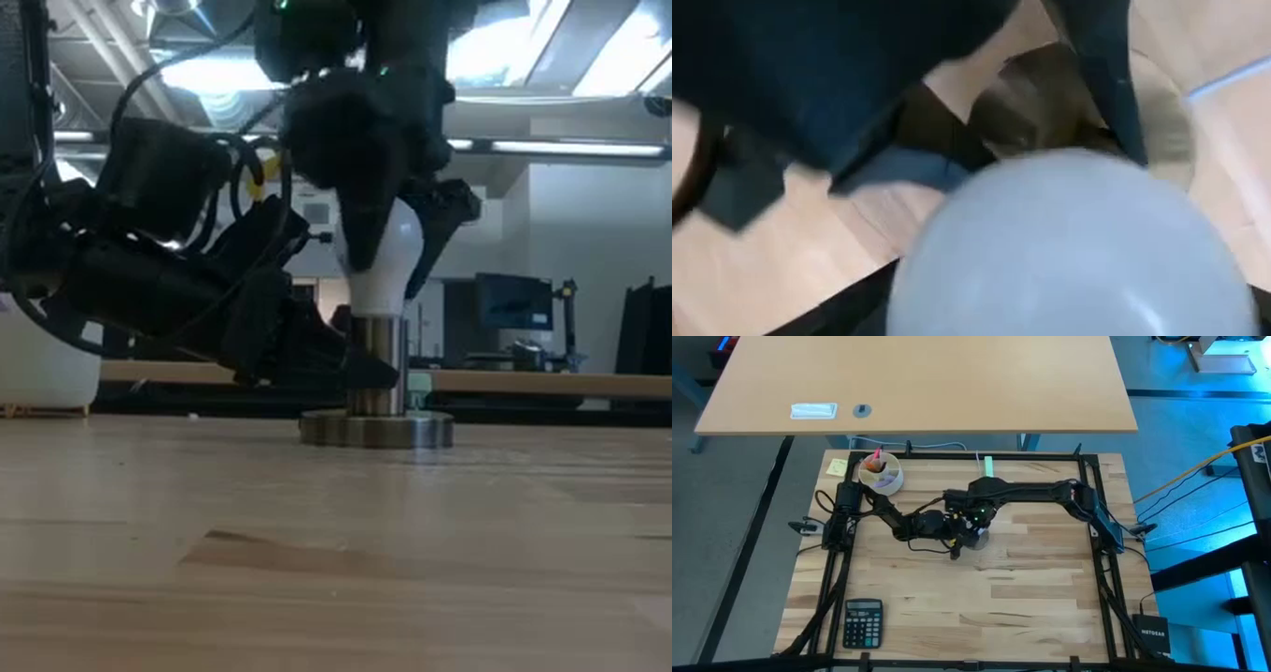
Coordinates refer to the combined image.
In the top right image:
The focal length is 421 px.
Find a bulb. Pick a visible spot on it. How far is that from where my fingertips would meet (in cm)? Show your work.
Where the fingertips would meet: at (1042, 277), depth ≈ 10.9 cm
Bulb: at (1074, 295), depth ≈ 6.2 cm
Ahead = object depth - fingertip depth = 6.2 - 10.9 = -4.7 cm
Right of the fingertips ≈ 0.0 cm
Down from the fingertips ≈ -0.5 cm
Straight-line distance = √(ahead² + right² + down²) = √((-4.7)² + 0.0² + (-0.5)²) = 4.7 cm
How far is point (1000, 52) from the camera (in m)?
0.188
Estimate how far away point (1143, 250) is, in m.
0.064
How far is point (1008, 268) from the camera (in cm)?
6.5
